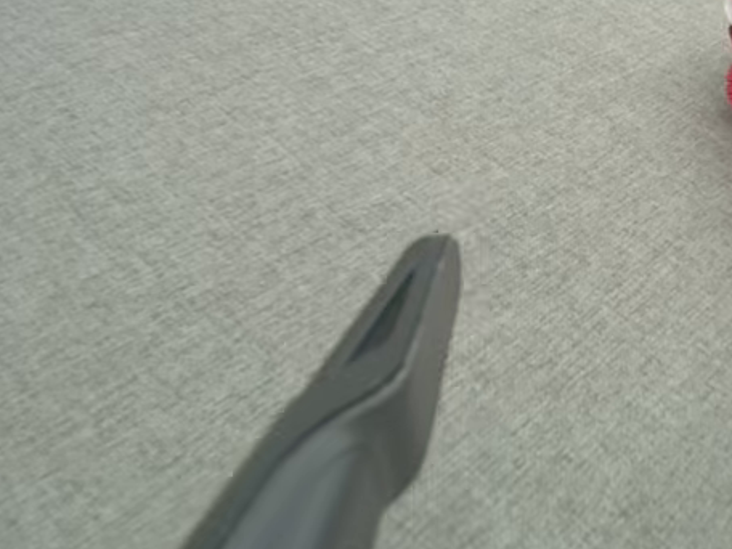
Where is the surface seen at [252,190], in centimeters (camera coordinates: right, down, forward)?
(-2.4, -1.9, 18.7)

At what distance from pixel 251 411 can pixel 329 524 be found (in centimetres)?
7.4

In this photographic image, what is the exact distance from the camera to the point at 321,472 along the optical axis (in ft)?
0.249

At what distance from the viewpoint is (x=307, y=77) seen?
0.726ft

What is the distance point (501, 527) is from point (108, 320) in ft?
0.267

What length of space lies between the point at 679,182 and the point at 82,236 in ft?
0.449

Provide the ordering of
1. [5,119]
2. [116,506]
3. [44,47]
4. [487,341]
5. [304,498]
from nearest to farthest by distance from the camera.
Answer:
[304,498] < [116,506] < [487,341] < [5,119] < [44,47]

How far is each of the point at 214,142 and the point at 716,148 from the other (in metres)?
0.131

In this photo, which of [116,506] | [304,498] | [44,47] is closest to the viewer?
[304,498]

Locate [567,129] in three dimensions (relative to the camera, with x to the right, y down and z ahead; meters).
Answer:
(0.053, -0.039, 0.206)

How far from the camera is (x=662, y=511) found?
0.131 meters

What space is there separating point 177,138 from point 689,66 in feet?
0.502

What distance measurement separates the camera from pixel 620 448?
138mm

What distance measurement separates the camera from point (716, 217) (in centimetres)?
18.2

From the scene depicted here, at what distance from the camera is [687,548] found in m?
0.126

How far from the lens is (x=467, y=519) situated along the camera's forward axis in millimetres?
131

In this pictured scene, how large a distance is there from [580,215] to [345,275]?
0.186 feet

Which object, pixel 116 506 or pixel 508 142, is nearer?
pixel 116 506

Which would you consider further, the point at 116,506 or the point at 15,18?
the point at 15,18

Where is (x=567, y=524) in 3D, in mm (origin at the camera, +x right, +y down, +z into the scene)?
(33, 42, 129)

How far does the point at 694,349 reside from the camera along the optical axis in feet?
0.504

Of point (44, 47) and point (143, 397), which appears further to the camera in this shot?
point (44, 47)

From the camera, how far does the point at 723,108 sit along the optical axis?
0.218m
